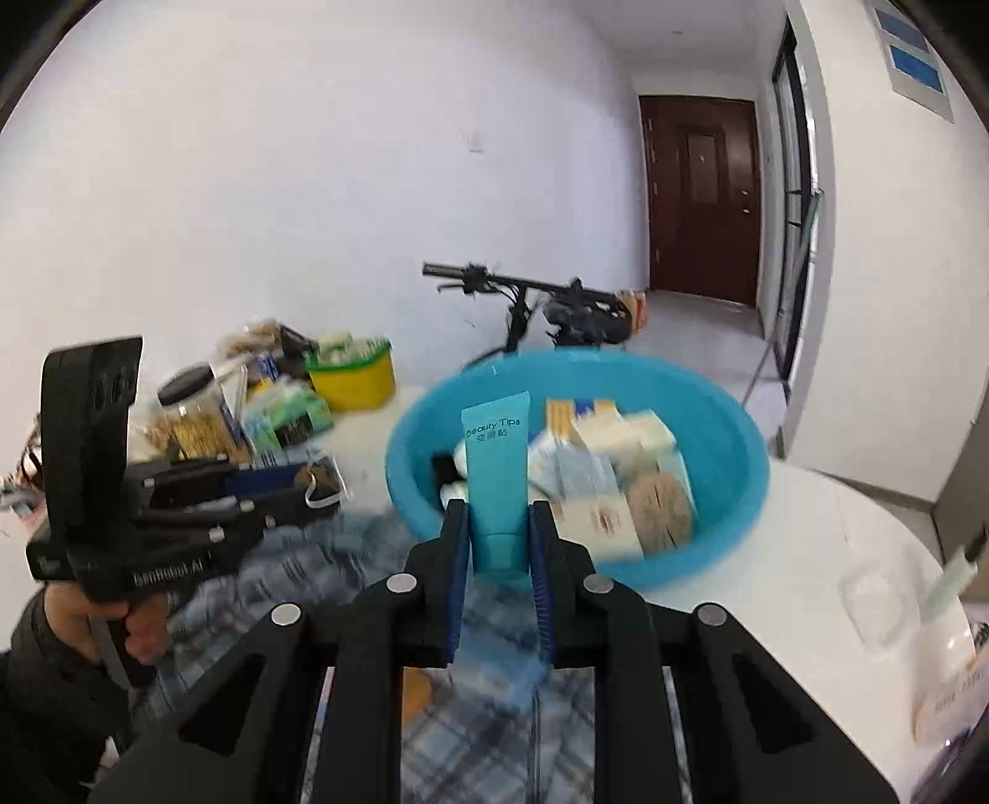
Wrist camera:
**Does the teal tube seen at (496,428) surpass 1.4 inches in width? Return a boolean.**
False

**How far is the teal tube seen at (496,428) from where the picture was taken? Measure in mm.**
About 137 millimetres from the camera.

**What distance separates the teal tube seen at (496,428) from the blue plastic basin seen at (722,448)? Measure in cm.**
That's roughly 29.0 centimetres.

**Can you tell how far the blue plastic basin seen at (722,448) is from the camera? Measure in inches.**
I'd estimate 12.6 inches.

